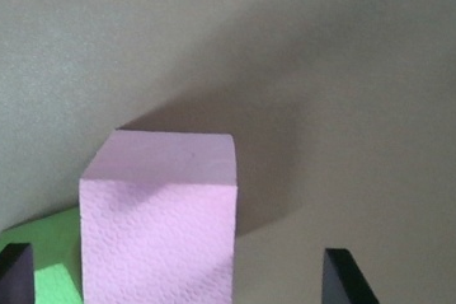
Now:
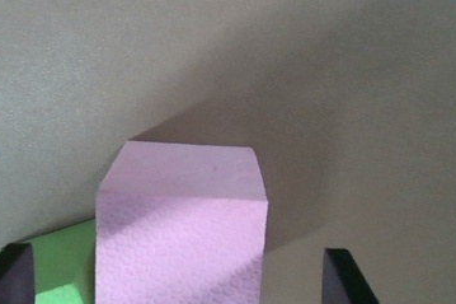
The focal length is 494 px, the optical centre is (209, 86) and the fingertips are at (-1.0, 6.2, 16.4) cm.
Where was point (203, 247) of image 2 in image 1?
[179, 228]
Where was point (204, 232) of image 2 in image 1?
[179, 214]
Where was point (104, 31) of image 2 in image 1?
[89, 27]
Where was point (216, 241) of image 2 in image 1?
[190, 222]
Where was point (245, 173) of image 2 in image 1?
[221, 159]
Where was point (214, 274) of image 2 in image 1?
[189, 253]
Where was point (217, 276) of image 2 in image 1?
[193, 255]
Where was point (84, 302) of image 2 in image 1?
[73, 279]
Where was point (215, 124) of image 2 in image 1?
[198, 112]
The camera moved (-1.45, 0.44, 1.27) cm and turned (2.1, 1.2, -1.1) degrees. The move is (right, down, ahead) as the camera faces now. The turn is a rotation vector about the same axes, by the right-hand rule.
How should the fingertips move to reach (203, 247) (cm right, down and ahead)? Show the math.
Match in image 1: (179, 228)
Lens distortion: small
Without the rotation = (179, 228) rotated by (-2.1, -1.2, 1.1) degrees = (165, 247)
Parallax in x = 165 - 203 = -38 px
Pixels from centre = 165 - 209 = -44 px
Depth = (focal length × move right - pixels from centre × move ahead) / parallax = (494 × (-1.45) - (-44) × 1.27) / (-38) = (-716.3 - (-55.88)) / (-38) = -660.42 / (-38) = 17.4 cm
Right of the camera = (x - centre x) × depth / focal length = (203 - 209) × 17.4 / 494 = -0.2 cm
Down from the camera = (y - centre y) × depth / focal length = (247 - 86) × 17.4 / 494 = 5.7 cm
From the fingertips = (right, down, depth) - fingertips = (-0.2, 5.7, 17.4) - (-1.0, 6.2, 16.4) = (0.8, -0.5, 1.0) cm
Between the fingers? maybe
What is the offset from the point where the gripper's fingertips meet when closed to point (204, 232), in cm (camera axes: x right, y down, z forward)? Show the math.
Match in image 1: (179, 214)
Lens distortion: small
Without the rotation = (179, 214) rotated by (-2.1, -1.2, 1.1) degrees = (166, 233)
Parallax in x = 166 - 204 = -38 px
Pixels from centre = 166 - 209 = -43 px
Depth = (focal length × move right - pixels from centre × move ahead) / parallax = (494 × (-1.45) - (-43) × 1.27) / (-38) = (-716.3 - (-54.61)) / (-38) = -661.69 / (-38) = 17.4 cm
Right of the camera = (x - centre x) × depth / focal length = (204 - 209) × 17.4 / 494 = -0.2 cm
Down from the camera = (y - centre y) × depth / focal length = (232 - 86) × 17.4 / 494 = 5.1 cm
From the fingertips = (right, down, depth) - fingertips = (-0.2, 5.1, 17.4) - (-1.0, 6.2, 16.4) = (0.8, -1.1, 1.0) cm
Between the fingers? maybe
